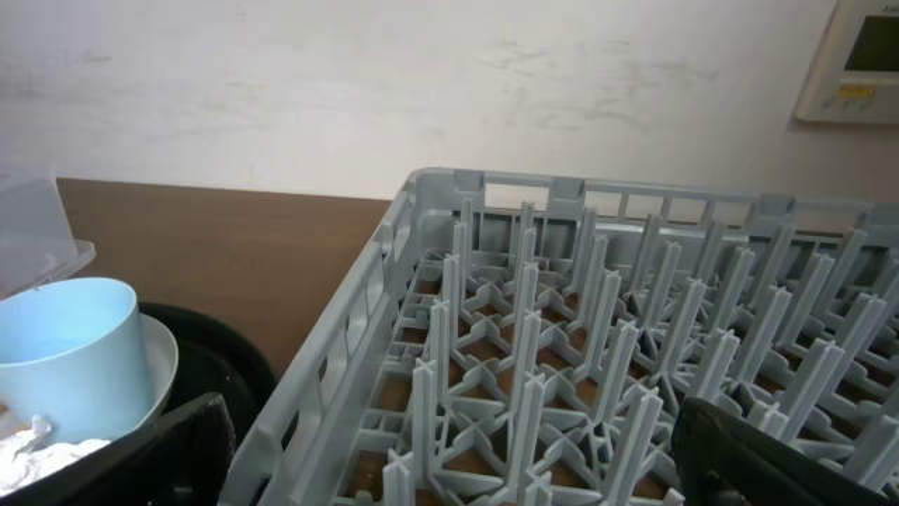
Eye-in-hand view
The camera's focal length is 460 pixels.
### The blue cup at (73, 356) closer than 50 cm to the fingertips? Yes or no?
yes

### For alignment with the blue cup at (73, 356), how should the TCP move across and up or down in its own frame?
17.2 cm left and 5.9 cm down

